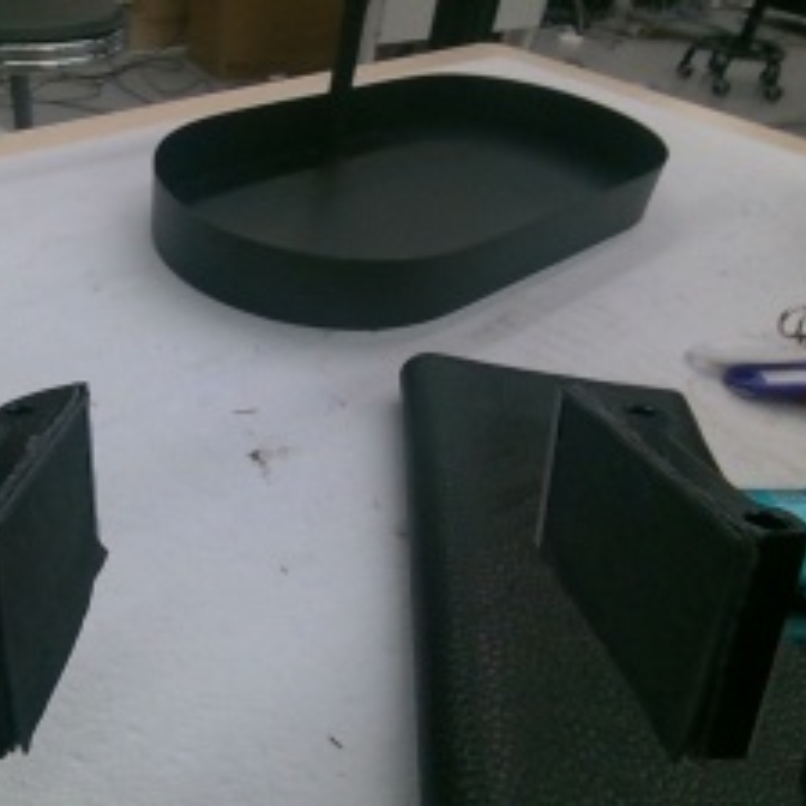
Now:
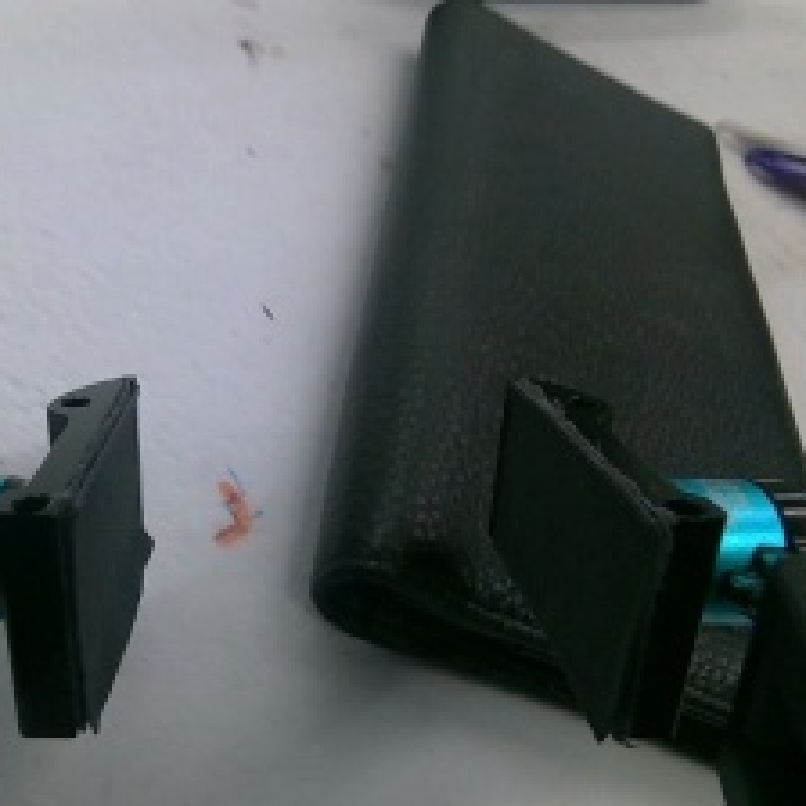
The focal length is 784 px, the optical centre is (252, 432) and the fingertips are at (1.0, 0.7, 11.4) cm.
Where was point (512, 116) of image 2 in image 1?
[498, 445]
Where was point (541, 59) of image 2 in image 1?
[512, 384]
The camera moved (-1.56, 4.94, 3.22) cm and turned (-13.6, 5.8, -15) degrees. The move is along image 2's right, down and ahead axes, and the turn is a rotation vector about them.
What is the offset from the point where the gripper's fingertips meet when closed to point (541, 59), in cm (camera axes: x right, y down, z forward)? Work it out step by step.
In image 1: (512, 384)
Lens distortion: small
With the camera's turn undone = (512, 384) rotated by (13.6, -5.8, 15) degrees = (462, 258)
Parallax in y = 258 − 59 = 199 px
Pixels from centre = 258 − 432 = -174 px
Depth = (focal length × move down − pixels from centre × move ahead) ÷ parallax = (784 × 4.94 − (-174) × 3.22) ÷ 199 = (3872.96 − (-560.28)) ÷ 199 = 4433.24 ÷ 199 = 22.3 cm
Right of the camera = (x − centre x) × depth ÷ focal length = (541 − 252) × 22.3 ÷ 784 = 8.2 cm
Down from the camera = (y − centre y) × depth ÷ focal length = (59 − 432) × 22.3 ÷ 784 = -10.6 cm
Offset = (right, down, depth) − fingertips = (8.2, -10.6, 22.3) − (1.0, 0.7, 11.4) = (7.2, -11.3, 10.9) cm
If I closed now, would that point be between the fingertips? no
